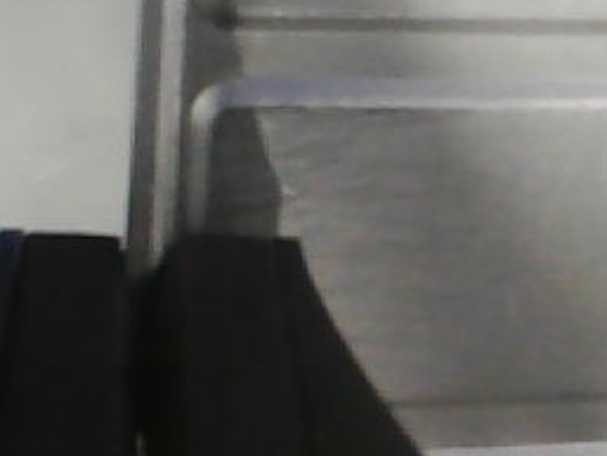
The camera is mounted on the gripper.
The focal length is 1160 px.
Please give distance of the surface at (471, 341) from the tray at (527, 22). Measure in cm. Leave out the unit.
4
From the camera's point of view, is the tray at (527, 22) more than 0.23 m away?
nope
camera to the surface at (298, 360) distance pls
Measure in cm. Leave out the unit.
10
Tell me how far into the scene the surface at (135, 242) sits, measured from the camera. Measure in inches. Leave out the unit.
5
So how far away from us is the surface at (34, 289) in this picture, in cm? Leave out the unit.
10
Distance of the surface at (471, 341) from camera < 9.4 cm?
nope
